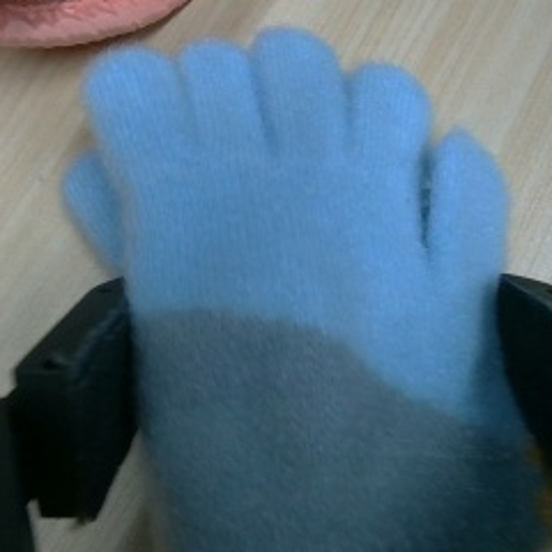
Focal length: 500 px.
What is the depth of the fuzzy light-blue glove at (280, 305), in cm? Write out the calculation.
Real size ≈ 6.5 cm
Edges: (135, 324), (498, 278)
Size in the image = sqrt((498 - 135)^2 + (324 - 278)^2) = 366 px
Depth = focal length * real size / size in the image = 500 * 6.5 / 366 = 8.9 cm
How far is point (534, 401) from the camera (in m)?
0.081
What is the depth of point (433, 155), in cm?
9.9
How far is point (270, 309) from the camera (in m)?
0.080
